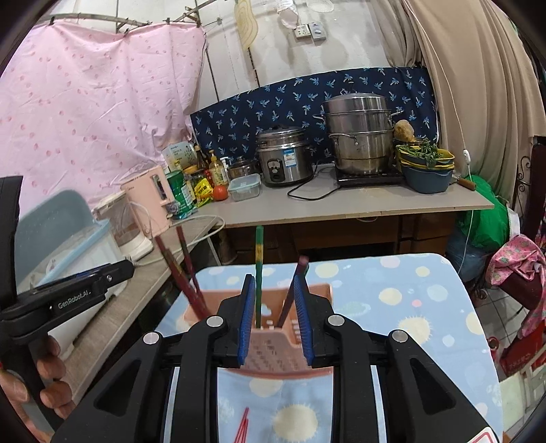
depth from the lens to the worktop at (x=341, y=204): 0.680 metres
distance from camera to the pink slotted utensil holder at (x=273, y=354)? 0.231 metres
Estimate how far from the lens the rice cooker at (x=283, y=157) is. 0.876 metres
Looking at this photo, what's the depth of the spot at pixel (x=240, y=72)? 1.031 metres
